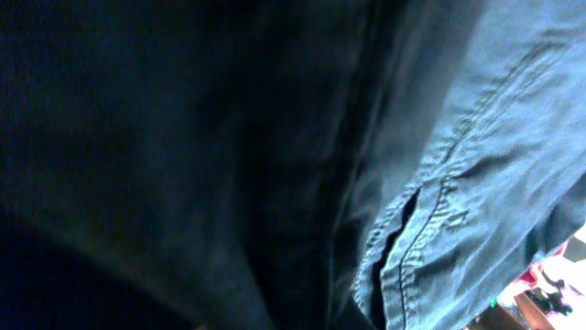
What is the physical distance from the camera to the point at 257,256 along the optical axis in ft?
0.28

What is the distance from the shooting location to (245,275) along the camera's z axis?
0.09 meters
